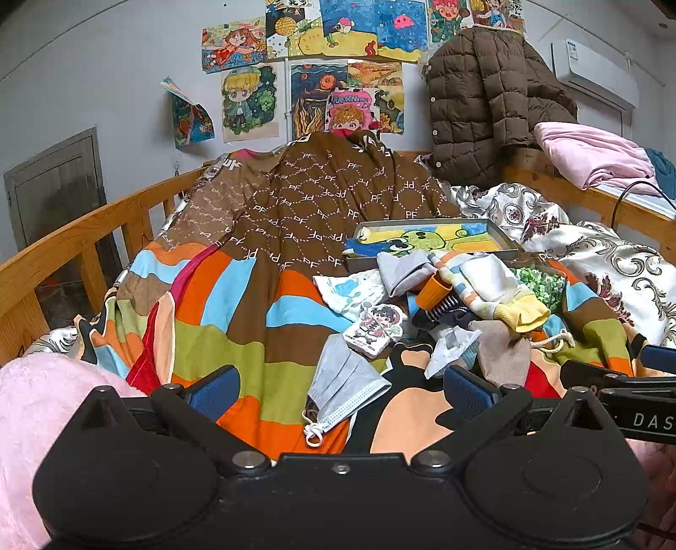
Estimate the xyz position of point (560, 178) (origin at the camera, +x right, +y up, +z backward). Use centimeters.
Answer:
(62.7, 32.7, -71.1)

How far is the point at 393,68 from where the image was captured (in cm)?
121.6

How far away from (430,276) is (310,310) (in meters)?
0.18

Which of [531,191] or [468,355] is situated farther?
[531,191]

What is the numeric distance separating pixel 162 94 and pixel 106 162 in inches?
18.46

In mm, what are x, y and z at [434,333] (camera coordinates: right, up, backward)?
(124, -57, -416)

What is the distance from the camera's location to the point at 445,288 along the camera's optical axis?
393 mm

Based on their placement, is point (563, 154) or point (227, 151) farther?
point (227, 151)

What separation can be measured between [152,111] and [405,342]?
157.1cm

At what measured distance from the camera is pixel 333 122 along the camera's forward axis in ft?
4.32

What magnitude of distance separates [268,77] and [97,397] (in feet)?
5.00

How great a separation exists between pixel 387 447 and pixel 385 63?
5.078 feet

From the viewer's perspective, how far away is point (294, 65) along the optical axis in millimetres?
1167

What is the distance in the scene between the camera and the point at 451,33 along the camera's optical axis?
112.8 centimetres

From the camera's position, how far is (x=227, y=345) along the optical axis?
1.185 feet

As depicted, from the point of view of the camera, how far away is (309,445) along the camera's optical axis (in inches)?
10.66

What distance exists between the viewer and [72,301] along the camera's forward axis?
4.008 feet

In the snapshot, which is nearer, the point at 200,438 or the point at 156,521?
the point at 156,521

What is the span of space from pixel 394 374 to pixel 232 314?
0.23 metres

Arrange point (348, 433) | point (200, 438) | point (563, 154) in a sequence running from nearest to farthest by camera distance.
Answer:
point (200, 438) < point (348, 433) < point (563, 154)

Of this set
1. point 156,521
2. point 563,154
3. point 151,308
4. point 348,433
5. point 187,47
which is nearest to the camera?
point 156,521

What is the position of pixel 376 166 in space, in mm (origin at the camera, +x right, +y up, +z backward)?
(111, 407, -971)

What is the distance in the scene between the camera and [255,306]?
0.45m
